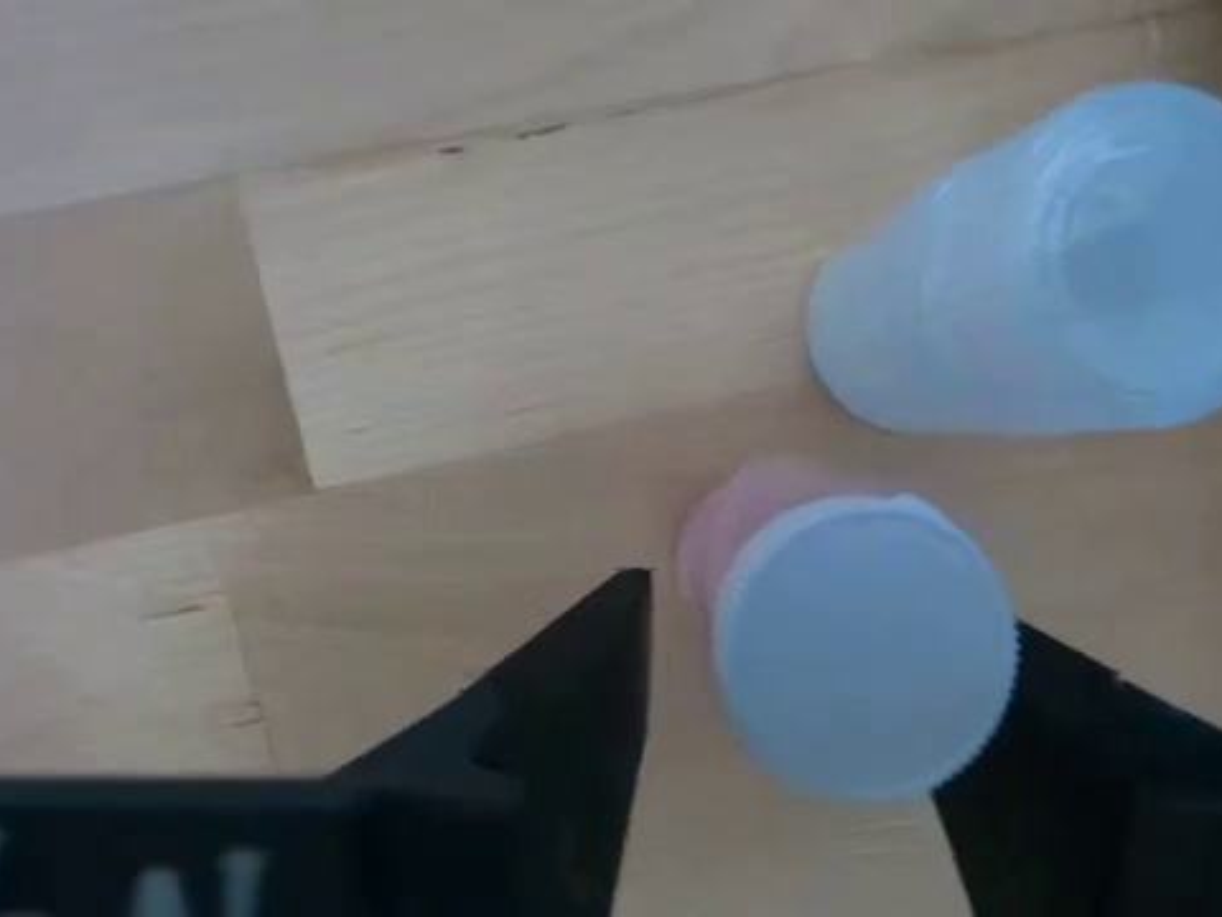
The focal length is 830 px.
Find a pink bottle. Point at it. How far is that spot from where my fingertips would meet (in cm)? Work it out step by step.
Where the fingertips would meet: at (788, 595), depth ≈ 10.9 cm
Pink bottle: at (861, 635), depth ≈ 6.9 cm
Ahead = object depth - fingertip depth = 6.9 - 10.9 = -4.0 cm
Right of the fingertips ≈ 0.2 cm
Down from the fingertips ≈ -0.3 cm
Straight-line distance = √(ahead² + right² + down²) = √((-4.0)² + 0.2² + (-0.3)²) = 4.0 cm
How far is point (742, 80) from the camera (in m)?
0.129
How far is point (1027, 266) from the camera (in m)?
0.074
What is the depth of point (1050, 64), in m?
0.136
